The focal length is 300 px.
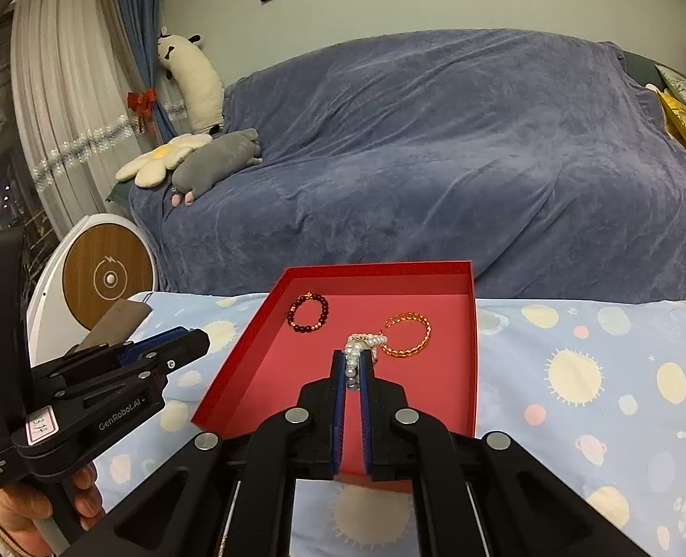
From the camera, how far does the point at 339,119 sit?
40.76 inches

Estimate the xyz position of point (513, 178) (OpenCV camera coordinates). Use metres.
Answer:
(0.414, -0.245, 0.603)

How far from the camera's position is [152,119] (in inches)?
49.03

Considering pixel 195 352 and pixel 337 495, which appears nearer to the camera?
pixel 195 352

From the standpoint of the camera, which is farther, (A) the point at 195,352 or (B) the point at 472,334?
(B) the point at 472,334

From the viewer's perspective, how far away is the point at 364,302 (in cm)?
37.3

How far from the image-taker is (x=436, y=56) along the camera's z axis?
0.87m

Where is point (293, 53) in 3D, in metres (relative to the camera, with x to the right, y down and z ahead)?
(-0.272, -1.189, 1.208)

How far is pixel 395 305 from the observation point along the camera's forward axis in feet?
1.16

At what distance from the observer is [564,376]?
21.3cm

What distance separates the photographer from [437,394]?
0.24 m

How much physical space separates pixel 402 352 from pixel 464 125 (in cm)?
88.9

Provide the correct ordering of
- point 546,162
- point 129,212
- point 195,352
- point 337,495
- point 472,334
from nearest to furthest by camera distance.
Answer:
point 195,352 < point 337,495 < point 472,334 < point 546,162 < point 129,212

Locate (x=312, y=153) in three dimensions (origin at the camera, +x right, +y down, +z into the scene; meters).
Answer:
(-0.122, -0.492, 1.084)

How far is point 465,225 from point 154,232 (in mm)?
1190

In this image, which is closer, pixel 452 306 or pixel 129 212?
pixel 452 306

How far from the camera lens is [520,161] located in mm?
638

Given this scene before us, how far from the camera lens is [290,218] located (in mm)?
840

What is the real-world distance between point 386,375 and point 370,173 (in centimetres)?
61.7

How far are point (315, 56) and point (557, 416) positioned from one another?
152.6 cm

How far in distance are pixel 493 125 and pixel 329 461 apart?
1.07 meters

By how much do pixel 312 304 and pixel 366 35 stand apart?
139.0cm

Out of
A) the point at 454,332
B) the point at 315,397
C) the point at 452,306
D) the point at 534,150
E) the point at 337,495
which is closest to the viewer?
the point at 315,397
